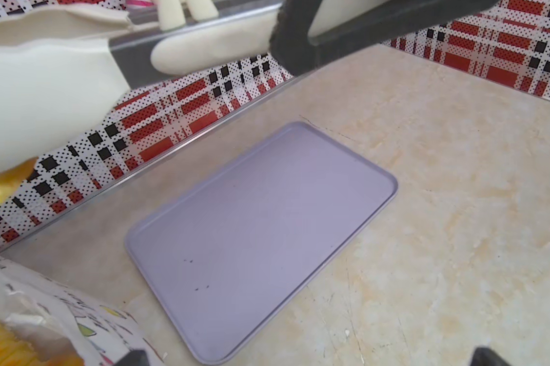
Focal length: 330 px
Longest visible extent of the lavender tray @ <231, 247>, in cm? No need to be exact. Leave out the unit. 38
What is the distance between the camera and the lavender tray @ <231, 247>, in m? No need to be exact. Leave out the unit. 0.49
